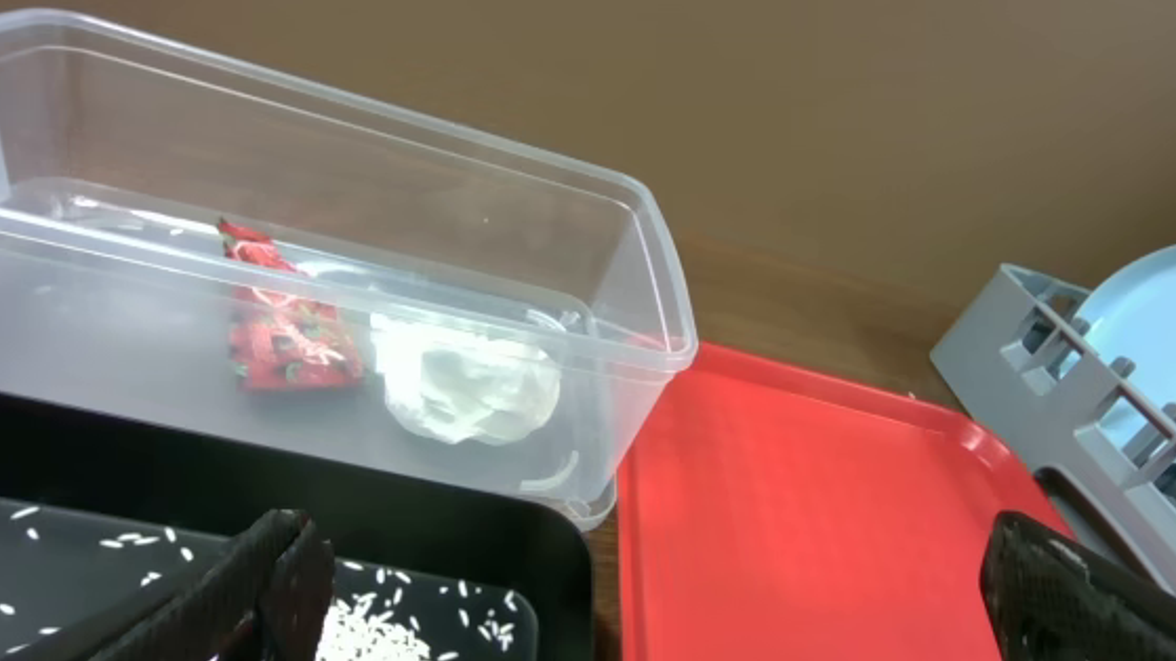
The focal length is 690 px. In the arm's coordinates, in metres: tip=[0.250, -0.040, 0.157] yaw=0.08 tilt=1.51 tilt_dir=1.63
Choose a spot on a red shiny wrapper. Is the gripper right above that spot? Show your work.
Red shiny wrapper: at (293, 352)
Where the gripper would land: below the image
Gap right in the image ≈ -0.099 m
Gap up in the image ≈ 0.133 m
Image right, in the arm's axes = (cos(yaw), sin(yaw)) = (cos(0.08), sin(0.08)) = (0.997, 0.080)
Image up, in the arm's axes = (-sin(yaw), cos(yaw)) = (-0.080, 0.997)
Move = gap right * image right + gap up * image up = -0.099 * (0.997, 0.080) + 0.133 * (-0.080, 0.997) = (-0.109, 0.125) m
New position = tip + move = (0.250, -0.040) + (-0.109, 0.125) = (0.141, 0.085) m
Distance to move = sqrt((-0.109)^2 + 0.125^2) = 0.166 m
Lined up (within 0.02 m)? 0.166 >= 0.02, so no
